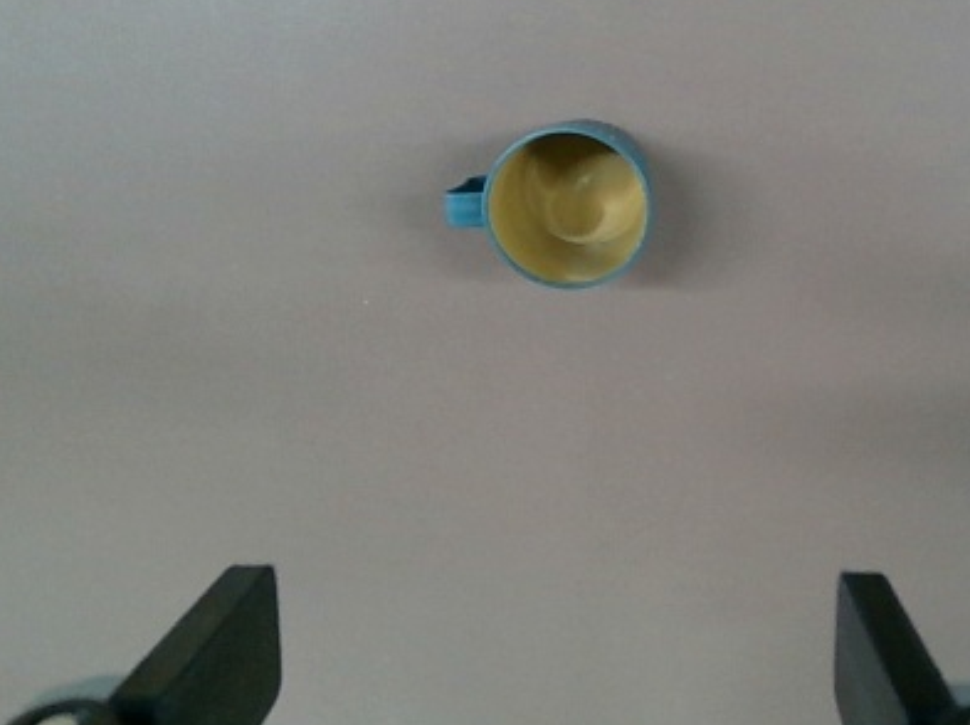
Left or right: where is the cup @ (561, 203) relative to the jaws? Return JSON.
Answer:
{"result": "left"}
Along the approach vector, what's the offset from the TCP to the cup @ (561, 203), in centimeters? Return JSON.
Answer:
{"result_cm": 40.9}
